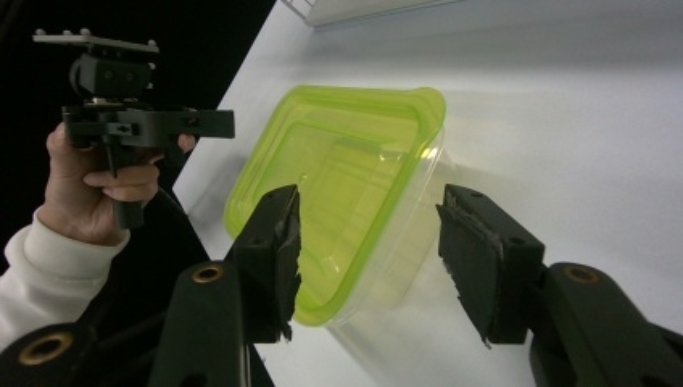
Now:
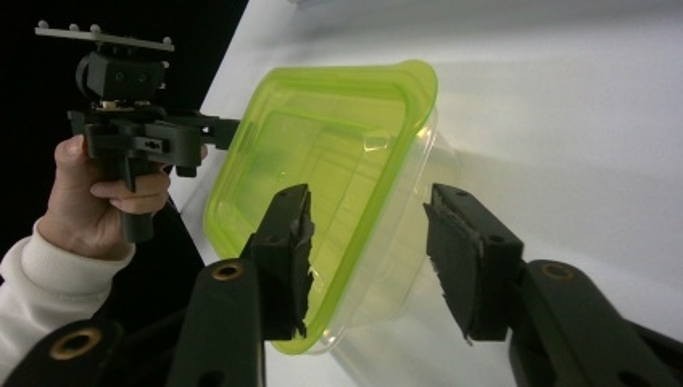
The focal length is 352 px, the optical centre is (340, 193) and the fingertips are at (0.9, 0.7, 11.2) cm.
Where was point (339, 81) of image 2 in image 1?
[357, 100]
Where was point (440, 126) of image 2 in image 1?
[445, 144]
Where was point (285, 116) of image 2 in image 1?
[306, 128]
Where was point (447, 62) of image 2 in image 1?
[452, 90]
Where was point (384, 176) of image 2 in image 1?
[395, 185]
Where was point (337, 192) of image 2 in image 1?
[350, 199]
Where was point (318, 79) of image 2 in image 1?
[337, 97]
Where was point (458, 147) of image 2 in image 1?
[458, 162]
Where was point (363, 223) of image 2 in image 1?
[374, 227]
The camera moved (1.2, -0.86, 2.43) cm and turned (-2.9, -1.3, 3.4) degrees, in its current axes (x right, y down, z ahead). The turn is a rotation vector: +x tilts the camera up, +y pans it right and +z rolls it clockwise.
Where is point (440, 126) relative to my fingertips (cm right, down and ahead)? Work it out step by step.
Same point in image 1: (445, 144)
Lens distortion: small, but the parallax is too slight for a reliable depth
Depth ≈ 16.9 cm
Right of the camera = (x - centre x) · depth / focal length = (440 - 340) · 16.9 / 352 = 4.8 cm
Down from the camera = (y - centre y) · depth / focal length = (126 - 193) · 16.9 / 352 = -3.2 cm
Offset = (right, down, depth) - fingertips = (4.8, -3.2, 16.9) - (0.9, 0.7, 11.2) = (3.9, -3.9, 5.7) cm
Would the fingertips close on that exact spot? no
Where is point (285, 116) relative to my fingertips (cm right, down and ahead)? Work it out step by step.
Same point in image 1: (306, 128)
Lens distortion: small
Corrected for the turn = (306, 128) rotated by (2.9, 1.3, -3.4) degrees = (309, 111)
Disparity in x = 309 - 285 = 24 px
Pixels from centre = 309 - 340 = -31 px
Depth = (focal length · move right - pixels from centre · move ahead) / disparity = (352 · 1.2 - (-31) · 2.43) / 24 = (422.4 - (-75.33)) / 24 = 497.73 / 24 = 20.7 cm
Right of the camera = (x - centre x) · depth / focal length = (285 - 340) · 20.7 / 352 = -3.2 cm
Down from the camera = (y - centre y) · depth / focal length = (116 - 193) · 20.7 / 352 = -4.5 cm
Offset = (right, down, depth) - fingertips = (-3.2, -4.5, 20.7) - (0.9, 0.7, 11.2) = (-4.1, -5.2, 9.5) cm
Would the fingertips close on that exact spot? no
